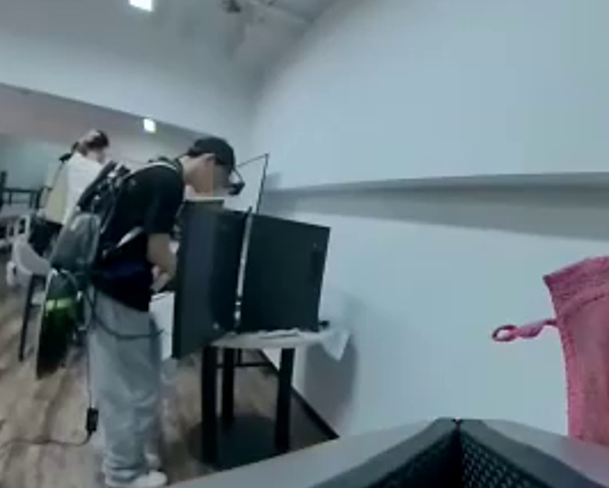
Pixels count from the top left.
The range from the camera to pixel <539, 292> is nine hundred two millimetres.
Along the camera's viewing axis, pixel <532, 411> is eight hundred forty-seven millimetres out.
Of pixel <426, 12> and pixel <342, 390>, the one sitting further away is pixel <342, 390>.
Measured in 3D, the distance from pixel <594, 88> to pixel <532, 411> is one thousand twenty millimetres.
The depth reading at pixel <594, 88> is six hundred seventy-one millimetres.
